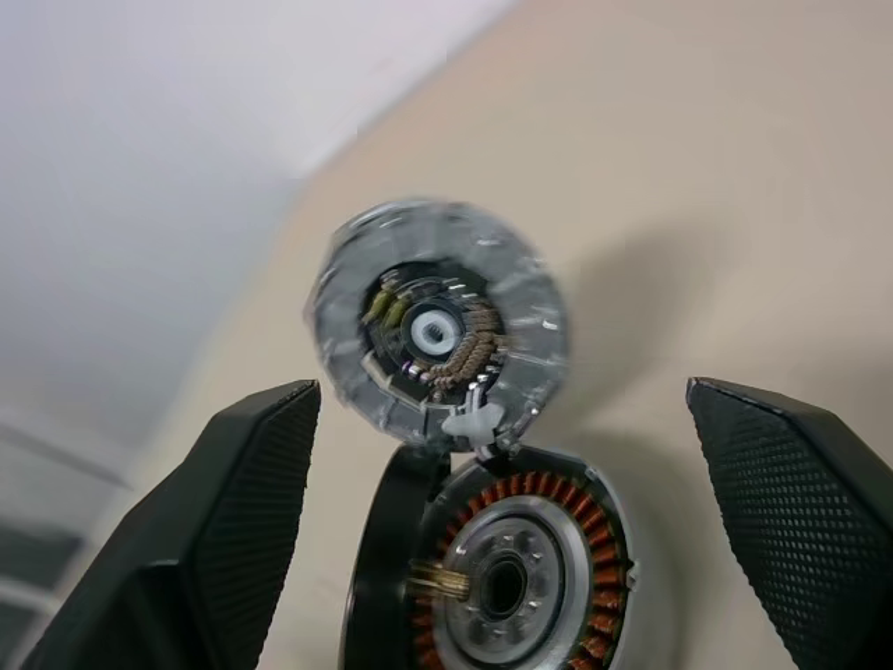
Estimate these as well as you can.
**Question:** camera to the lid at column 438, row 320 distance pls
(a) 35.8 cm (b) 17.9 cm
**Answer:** b

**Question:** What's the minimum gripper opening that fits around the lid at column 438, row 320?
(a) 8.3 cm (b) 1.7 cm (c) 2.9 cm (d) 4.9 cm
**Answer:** a

